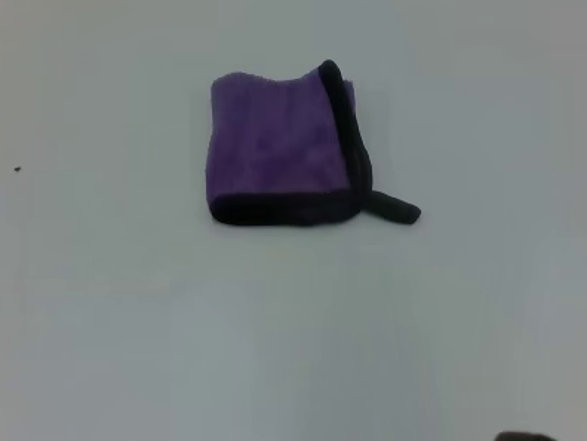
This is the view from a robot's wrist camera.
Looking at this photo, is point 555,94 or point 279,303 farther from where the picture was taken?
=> Point 555,94.
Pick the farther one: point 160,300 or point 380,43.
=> Point 380,43.
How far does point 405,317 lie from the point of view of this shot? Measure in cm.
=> 54 cm.
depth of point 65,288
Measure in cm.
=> 54 cm.
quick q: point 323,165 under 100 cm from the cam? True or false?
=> True.
